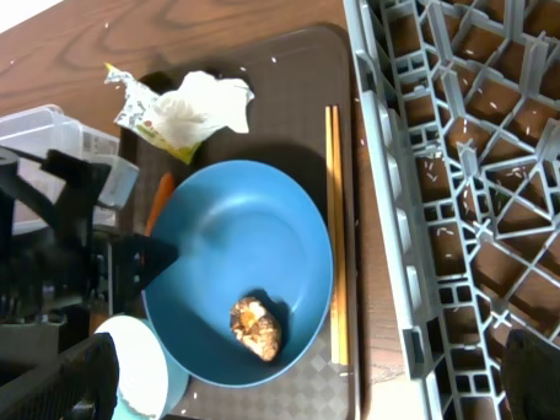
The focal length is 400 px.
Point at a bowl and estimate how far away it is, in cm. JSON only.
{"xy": [241, 222], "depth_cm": 41.2}
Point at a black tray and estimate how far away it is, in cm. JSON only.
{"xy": [301, 407], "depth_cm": 36.8}
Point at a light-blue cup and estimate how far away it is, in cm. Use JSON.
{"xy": [143, 385], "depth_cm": 43.0}
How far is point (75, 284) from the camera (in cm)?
31.1
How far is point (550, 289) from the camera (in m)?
0.294
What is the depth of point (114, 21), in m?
0.549
